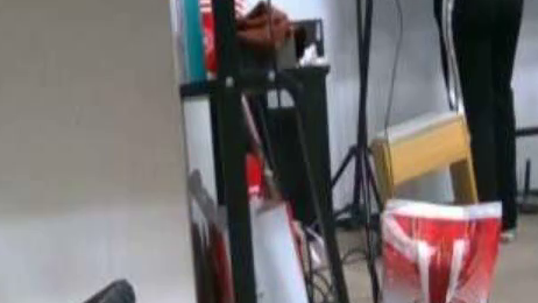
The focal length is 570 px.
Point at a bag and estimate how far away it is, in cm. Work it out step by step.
Pixel: (439, 248)
Edge pixels: (384, 281), (490, 284)
Apparent size = sqrt((490 - 384)^2 + (284 - 281)^2) = 106 px
Physical size ≈ 25.4 cm
Distance = focal length * physical size / apparent size = 570 * 25.4 / 106 = 136.6 cm
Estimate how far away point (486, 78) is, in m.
2.272
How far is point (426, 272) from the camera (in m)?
1.380
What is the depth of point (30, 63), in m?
0.776
